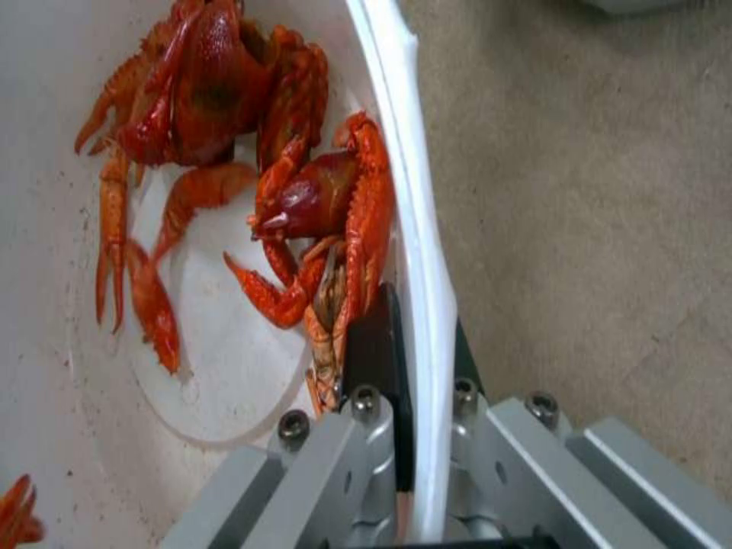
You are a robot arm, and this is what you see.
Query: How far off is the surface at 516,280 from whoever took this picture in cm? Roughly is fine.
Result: I'd estimate 66 cm.
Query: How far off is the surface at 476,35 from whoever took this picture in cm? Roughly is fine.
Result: I'd estimate 66 cm.
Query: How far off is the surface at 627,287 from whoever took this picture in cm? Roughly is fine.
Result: I'd estimate 59 cm.
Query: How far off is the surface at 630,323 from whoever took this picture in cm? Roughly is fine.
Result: I'd estimate 59 cm.
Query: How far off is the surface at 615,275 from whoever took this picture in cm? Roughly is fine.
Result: I'd estimate 60 cm.
